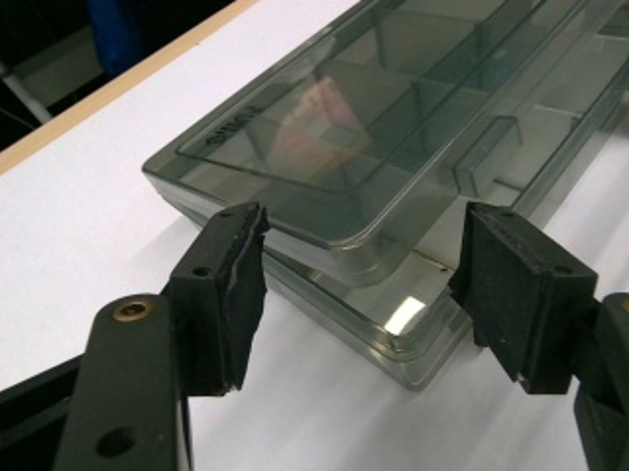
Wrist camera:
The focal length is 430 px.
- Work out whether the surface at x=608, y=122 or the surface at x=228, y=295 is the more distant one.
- The surface at x=608, y=122
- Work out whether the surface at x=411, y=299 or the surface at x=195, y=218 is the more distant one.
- The surface at x=195, y=218
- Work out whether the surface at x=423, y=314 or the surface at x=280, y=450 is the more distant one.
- The surface at x=280, y=450
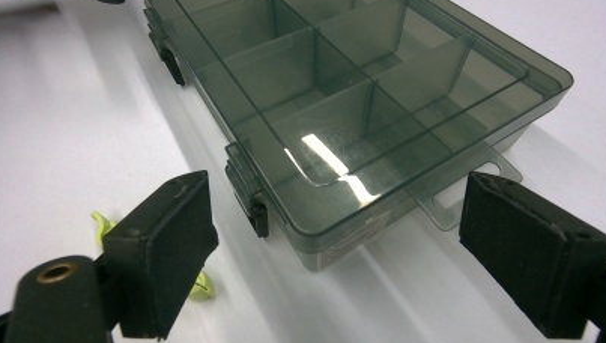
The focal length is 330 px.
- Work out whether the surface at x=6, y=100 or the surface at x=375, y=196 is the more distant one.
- The surface at x=6, y=100
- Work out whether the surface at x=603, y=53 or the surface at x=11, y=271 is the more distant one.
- The surface at x=603, y=53
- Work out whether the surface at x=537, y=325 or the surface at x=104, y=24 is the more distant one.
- The surface at x=104, y=24
